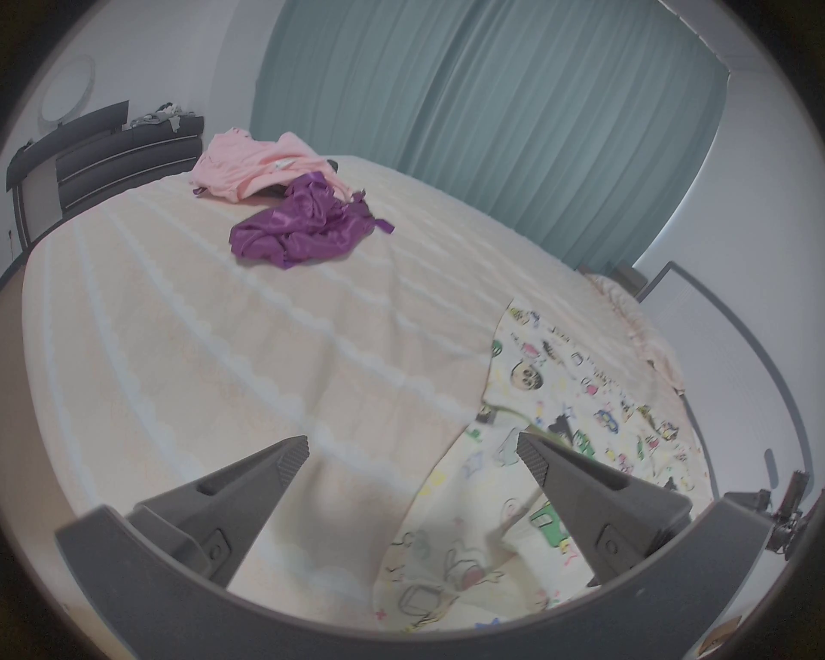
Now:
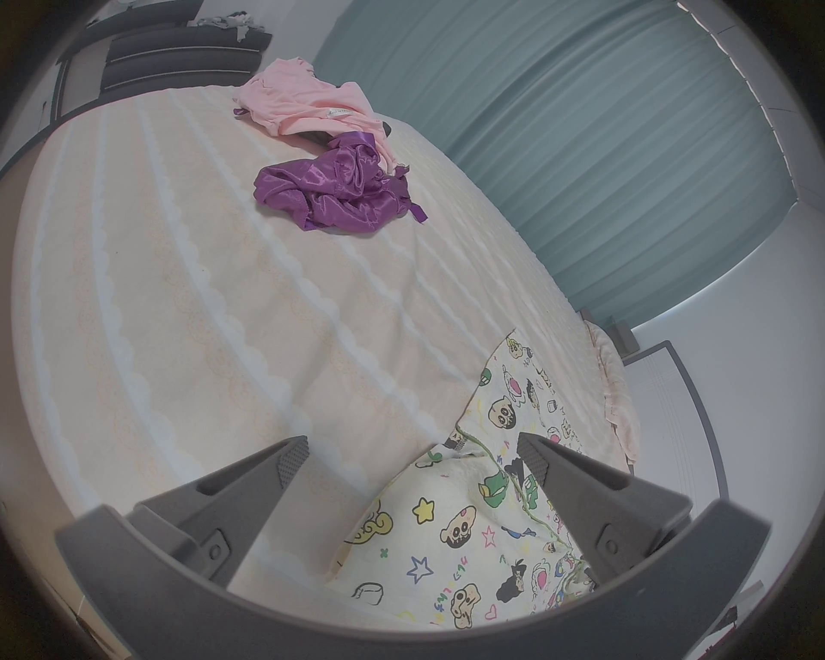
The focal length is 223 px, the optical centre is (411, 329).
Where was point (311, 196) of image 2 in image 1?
[281, 237]
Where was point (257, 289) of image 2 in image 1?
[255, 327]
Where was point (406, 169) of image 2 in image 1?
[363, 193]
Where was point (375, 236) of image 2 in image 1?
[350, 256]
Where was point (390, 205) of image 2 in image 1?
[356, 225]
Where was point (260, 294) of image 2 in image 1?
[258, 330]
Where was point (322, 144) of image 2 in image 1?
[279, 196]
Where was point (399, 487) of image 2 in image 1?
[437, 473]
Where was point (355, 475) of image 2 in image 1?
[387, 471]
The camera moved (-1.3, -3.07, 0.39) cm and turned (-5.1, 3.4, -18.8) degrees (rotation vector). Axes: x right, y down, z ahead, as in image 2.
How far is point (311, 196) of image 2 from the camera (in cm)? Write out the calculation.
Same point in image 1: (281, 237)
Lens distortion: too large to triangulate
Estimated depth: about 20.3 cm
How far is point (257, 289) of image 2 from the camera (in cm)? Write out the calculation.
Same point in image 1: (255, 327)
Lens distortion: too large to triangulate
Estimated depth: about 15.8 cm
